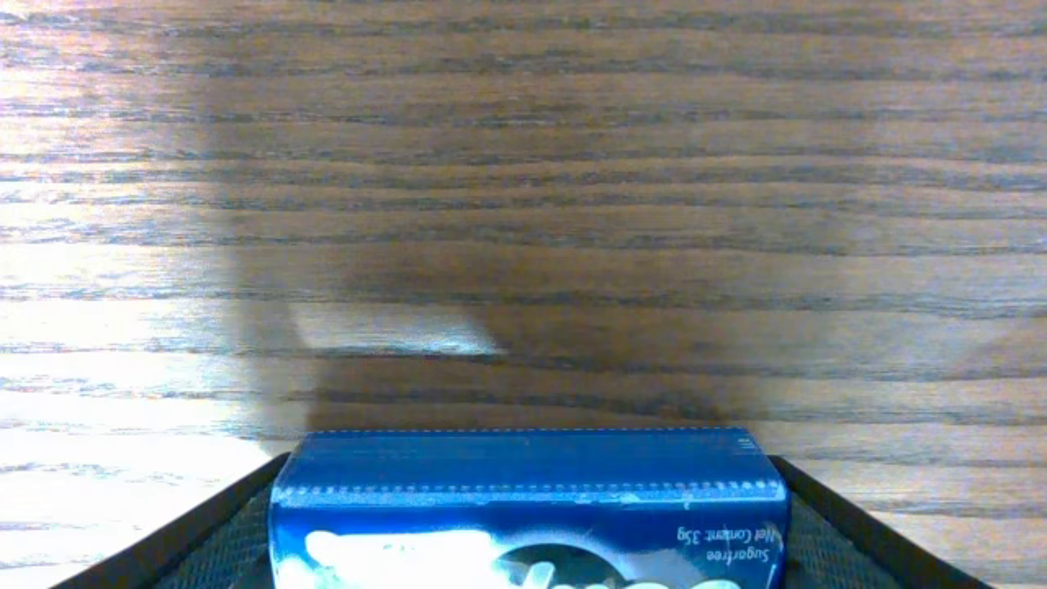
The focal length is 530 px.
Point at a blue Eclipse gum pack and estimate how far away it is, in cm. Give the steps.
Pixel: (499, 508)
Endpoints: (272, 508), (787, 508)
Apparent span = 787 − 272 = 515 px
True span ≈ 7.6 cm
Distance from the camera = focal length × true span ÷ apparent span = 530 × 7.6 ÷ 515 = 7.8 cm
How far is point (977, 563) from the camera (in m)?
0.109
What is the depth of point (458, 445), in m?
0.088
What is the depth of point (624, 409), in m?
0.097
